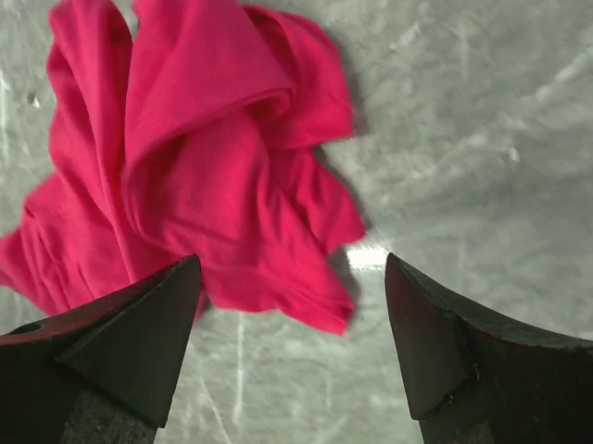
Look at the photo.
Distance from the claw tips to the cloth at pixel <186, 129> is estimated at 3.2 in.
